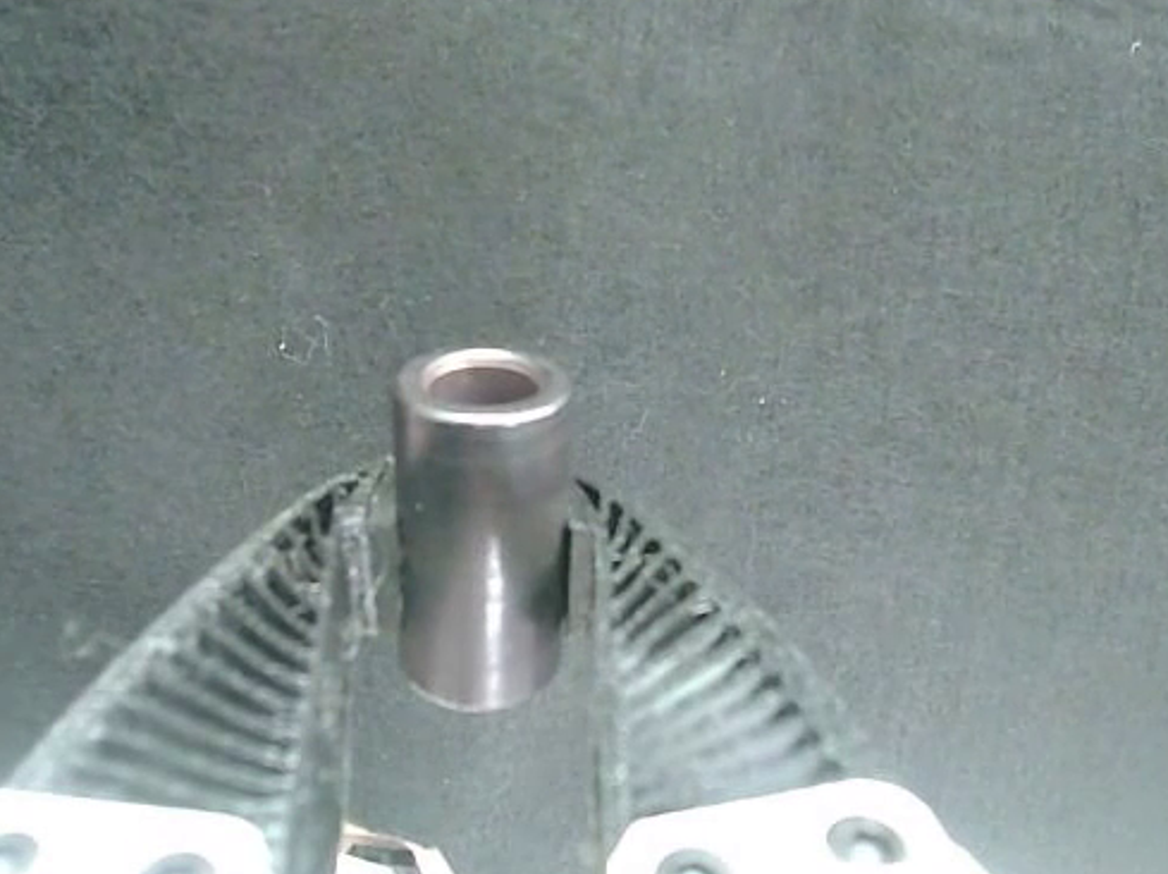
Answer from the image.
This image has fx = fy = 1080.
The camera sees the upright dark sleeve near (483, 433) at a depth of 10.8 centimeters.
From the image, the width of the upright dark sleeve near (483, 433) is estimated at 1.8 centimeters.
